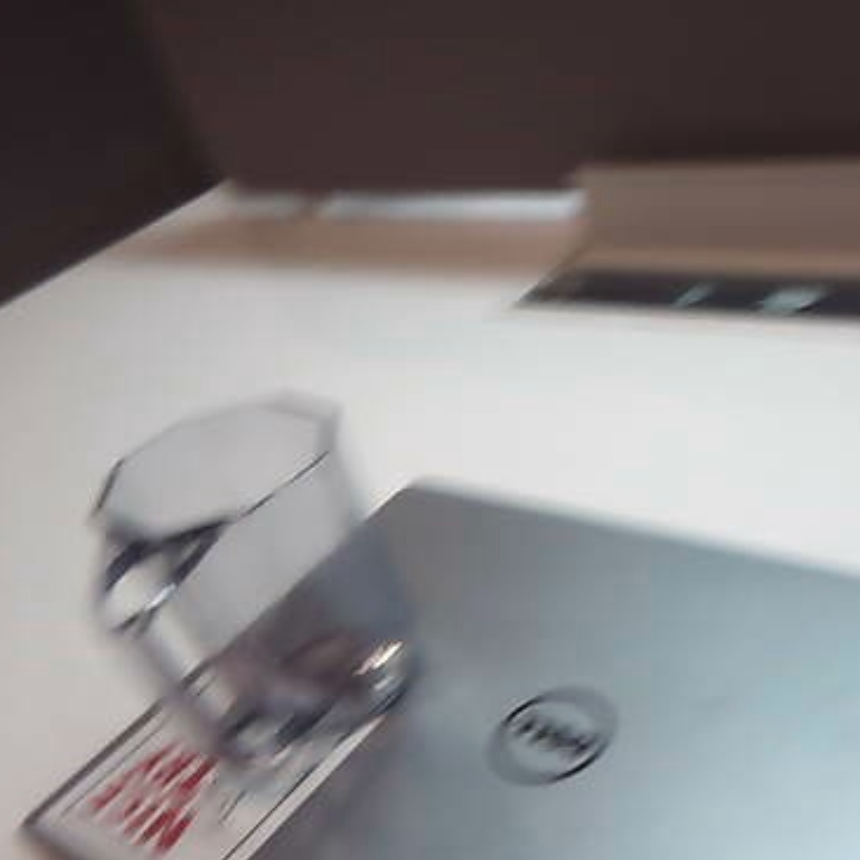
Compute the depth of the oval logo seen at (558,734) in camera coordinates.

36.4 cm.

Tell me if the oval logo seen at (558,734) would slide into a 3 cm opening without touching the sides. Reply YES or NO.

NO

